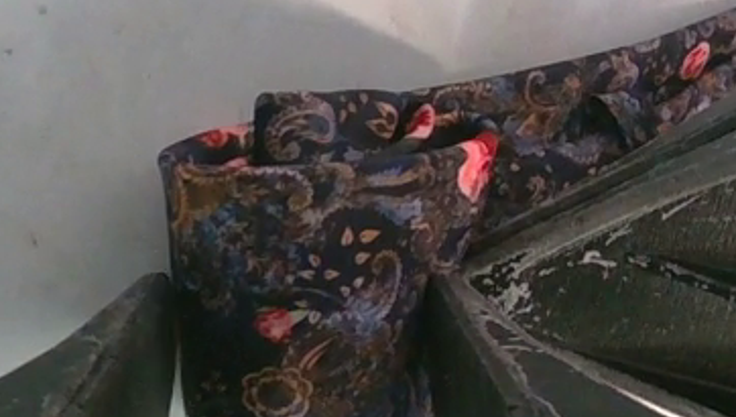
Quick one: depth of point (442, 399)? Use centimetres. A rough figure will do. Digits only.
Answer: 13
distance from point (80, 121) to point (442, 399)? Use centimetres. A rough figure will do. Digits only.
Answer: 7
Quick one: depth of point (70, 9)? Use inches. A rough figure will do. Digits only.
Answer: 5
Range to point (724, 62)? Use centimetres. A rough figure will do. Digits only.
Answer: 23
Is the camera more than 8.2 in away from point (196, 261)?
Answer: No
